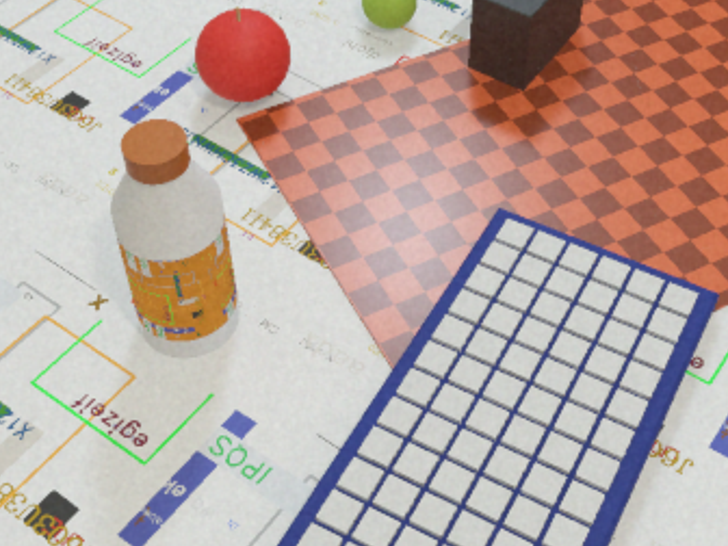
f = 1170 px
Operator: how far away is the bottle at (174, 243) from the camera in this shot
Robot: 551 mm
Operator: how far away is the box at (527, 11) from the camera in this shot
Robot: 699 mm
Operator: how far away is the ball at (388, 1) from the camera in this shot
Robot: 761 mm
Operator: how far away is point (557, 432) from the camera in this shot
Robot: 569 mm
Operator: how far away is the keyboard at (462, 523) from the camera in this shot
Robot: 538 mm
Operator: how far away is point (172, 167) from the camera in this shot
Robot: 532 mm
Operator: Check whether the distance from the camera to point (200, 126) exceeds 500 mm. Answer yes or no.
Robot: yes
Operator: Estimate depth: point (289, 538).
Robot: 539 mm
